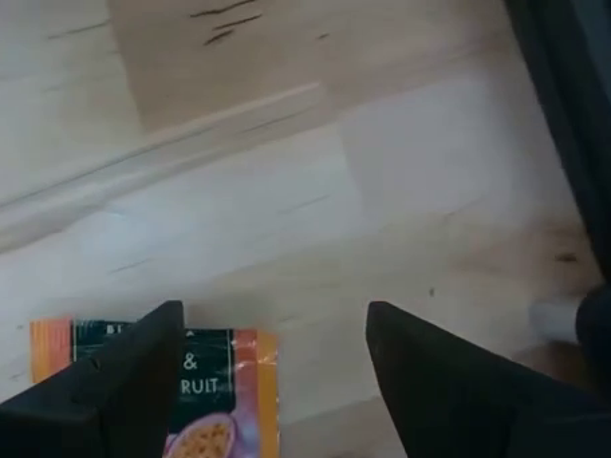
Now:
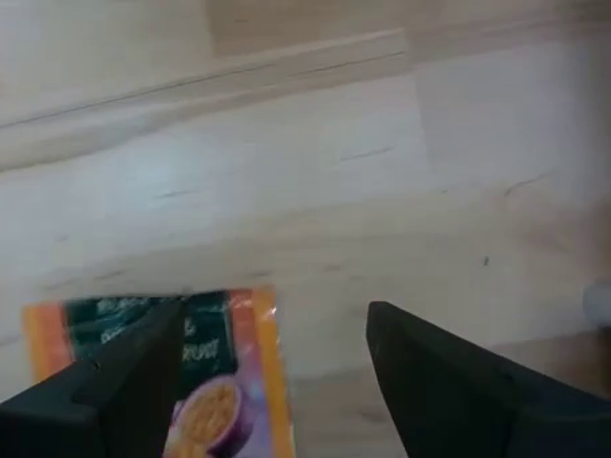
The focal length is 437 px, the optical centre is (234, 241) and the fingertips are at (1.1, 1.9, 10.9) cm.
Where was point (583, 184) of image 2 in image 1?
[511, 205]
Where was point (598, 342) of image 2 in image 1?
[548, 355]
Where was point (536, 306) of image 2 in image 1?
[485, 327]
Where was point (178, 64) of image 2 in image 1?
[113, 144]
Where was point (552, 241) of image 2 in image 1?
[491, 263]
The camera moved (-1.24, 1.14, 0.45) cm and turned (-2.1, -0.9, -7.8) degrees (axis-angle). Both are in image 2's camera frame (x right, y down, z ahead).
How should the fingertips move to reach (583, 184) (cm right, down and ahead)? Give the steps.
Same point in image 1: (511, 205)
Lens distortion: small
Corrected for the turn = (511, 205) rotated by (2.1, 0.9, 7.8) degrees = (525, 227)
Parallax in x = 525 - 583 = -58 px
Pixels from centre = 525 - 234 = 291 px
Depth = (focal length × move right - pixels from centre × move ahead) / parallax = (437 × (-1.24) - 291 × 0.45) / (-58) = (-541.88 - 130.95) / (-58) = -672.83 / (-58) = 11.6 cm
Right of the camera = (x - centre x) × depth / focal length = (583 - 234) × 11.6 / 437 = 9.3 cm
Down from the camera = (y - centre y) × depth / focal length = (184 - 241) × 11.6 / 437 = -1.5 cm
From the fingertips = (right, down, depth) - fingertips = (9.3, -1.5, 11.6) - (1.1, 1.9, 10.9) = (8.2, -3.4, 0.7) cm
If I closed now, would that point be between the fingertips? no
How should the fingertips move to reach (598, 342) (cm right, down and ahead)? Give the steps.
Same point in image 1: (548, 355)
Lens distortion: small
Corrected for the turn = (548, 355) rotated by (2.1, 0.9, 7.8) degrees = (538, 381)
Parallax in x = 538 - 598 = -60 px
Pixels from centre = 538 - 234 = 304 px
Depth = (focal length × move right - pixels from centre × move ahead) / parallax = (437 × (-1.24) - 304 × 0.45) / (-60) = (-541.88 - 136.8) / (-60) = -678.68 / (-60) = 11.3 cm
Right of the camera = (x - centre x) × depth / focal length = (598 - 234) × 11.3 / 437 = 9.4 cm
Down from the camera = (y - centre y) × depth / focal length = (342 - 241) × 11.3 / 437 = 2.6 cm
From the fingertips = (right, down, depth) - fingertips = (9.4, 2.6, 11.3) - (1.1, 1.9, 10.9) = (8.3, 0.7, 0.4) cm
If I closed now, would that point be between the fingertips? no
